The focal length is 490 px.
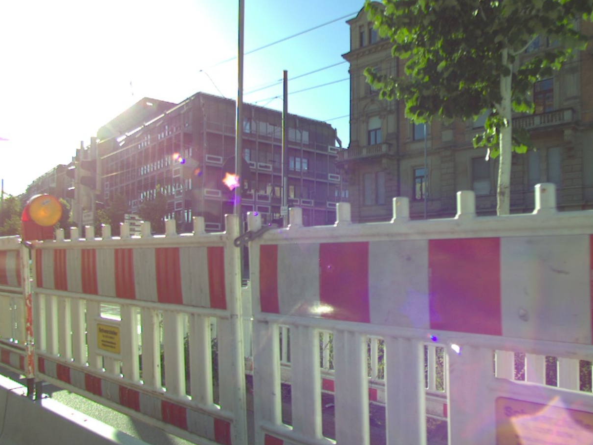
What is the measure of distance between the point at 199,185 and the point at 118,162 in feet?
78.6

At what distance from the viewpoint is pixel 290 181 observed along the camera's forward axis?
2720 inches

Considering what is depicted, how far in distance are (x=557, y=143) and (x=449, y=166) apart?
6.19m

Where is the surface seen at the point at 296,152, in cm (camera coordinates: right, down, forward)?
(8, -954, 6974)

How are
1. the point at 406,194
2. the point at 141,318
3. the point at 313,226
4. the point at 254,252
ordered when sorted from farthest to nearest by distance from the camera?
the point at 254,252, the point at 406,194, the point at 141,318, the point at 313,226

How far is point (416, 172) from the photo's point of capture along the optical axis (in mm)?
33626

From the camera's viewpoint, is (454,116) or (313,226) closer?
(313,226)

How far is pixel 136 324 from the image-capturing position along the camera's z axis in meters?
10.1

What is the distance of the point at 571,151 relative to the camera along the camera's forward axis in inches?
1027

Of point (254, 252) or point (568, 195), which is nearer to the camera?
point (568, 195)

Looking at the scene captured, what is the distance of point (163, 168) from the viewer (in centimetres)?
6749

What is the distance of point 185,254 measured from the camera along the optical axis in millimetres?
67157

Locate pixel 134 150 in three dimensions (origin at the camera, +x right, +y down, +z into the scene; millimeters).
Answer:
(-24965, -10793, 76248)

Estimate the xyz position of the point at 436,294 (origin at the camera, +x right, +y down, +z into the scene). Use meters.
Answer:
(4.44, 2.22, 15.25)

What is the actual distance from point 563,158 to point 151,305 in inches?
906

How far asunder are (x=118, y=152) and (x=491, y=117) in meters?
79.6

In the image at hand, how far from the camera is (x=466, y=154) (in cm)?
3051

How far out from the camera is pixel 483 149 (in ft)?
97.7

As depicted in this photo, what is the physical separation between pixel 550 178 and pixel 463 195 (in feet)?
16.3

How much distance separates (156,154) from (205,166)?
10146mm

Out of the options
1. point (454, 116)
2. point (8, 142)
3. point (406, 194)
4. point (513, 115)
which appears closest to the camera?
point (513, 115)

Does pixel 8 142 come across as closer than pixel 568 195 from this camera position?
Yes

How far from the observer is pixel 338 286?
1756 centimetres
